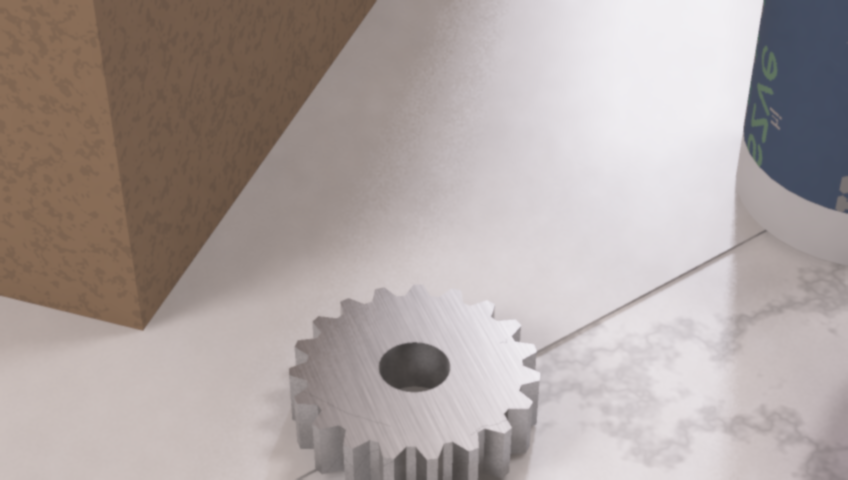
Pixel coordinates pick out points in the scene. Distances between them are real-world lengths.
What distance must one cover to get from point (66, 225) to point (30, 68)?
4.0 cm

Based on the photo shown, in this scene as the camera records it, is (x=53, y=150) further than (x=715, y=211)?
No

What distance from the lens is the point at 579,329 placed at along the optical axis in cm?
35.9

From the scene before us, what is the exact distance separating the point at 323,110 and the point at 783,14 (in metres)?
0.130

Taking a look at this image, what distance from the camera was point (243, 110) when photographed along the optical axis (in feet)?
1.270

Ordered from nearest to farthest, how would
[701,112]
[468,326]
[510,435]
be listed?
[510,435]
[468,326]
[701,112]

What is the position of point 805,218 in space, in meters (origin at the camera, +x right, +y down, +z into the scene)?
(0.090, -0.005, 0.374)

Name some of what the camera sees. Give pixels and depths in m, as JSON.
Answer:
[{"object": "gear", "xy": [414, 354], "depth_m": 0.338}]

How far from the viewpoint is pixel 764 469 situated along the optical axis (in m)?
0.326

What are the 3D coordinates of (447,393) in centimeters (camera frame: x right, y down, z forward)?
(0.5, 3.1, 32.3)

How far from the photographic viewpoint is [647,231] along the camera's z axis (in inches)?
15.17

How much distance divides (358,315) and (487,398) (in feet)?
0.122

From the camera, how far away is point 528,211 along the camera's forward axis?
0.391 metres

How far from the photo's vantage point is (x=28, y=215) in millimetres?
346

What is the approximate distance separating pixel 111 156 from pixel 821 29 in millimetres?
155

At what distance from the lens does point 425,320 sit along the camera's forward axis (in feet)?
1.117

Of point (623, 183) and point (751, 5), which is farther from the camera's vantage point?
point (751, 5)

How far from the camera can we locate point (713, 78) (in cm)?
43.7
